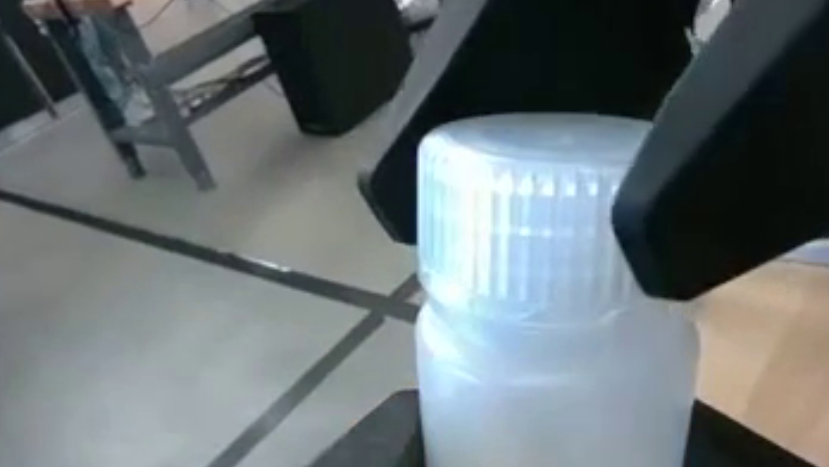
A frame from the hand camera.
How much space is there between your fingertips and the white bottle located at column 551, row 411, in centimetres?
2.8 cm
